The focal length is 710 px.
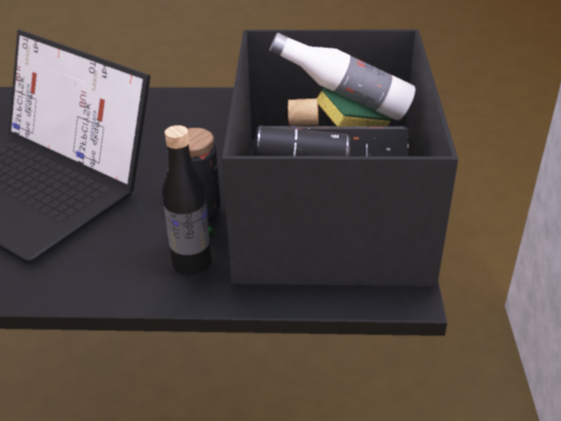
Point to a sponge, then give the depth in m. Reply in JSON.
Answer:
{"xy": [349, 110], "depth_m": 1.095}

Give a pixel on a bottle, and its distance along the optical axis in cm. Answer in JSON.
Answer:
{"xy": [349, 76], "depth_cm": 108.9}

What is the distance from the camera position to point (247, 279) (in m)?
1.04

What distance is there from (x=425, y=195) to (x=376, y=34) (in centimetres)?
39.9

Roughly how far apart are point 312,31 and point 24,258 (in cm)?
60.0

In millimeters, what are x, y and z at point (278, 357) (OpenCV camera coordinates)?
(-5, 368, 1786)

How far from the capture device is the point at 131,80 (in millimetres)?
1169

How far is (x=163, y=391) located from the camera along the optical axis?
170.6 cm

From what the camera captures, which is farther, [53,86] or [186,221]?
[53,86]

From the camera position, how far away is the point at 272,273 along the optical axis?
103.1 cm

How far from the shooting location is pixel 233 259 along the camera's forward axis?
1.02m

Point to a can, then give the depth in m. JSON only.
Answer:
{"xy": [300, 143], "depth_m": 0.999}

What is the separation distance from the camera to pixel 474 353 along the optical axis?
1787mm

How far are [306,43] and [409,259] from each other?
445 millimetres

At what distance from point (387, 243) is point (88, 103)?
58.6cm

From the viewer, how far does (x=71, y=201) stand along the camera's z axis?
3.904ft

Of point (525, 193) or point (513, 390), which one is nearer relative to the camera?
point (513, 390)

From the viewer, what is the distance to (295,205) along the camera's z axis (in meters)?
0.95

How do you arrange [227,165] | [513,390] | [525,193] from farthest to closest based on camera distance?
[525,193]
[513,390]
[227,165]

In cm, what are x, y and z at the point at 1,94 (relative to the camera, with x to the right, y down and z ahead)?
(-59.6, -24.8, 151.8)
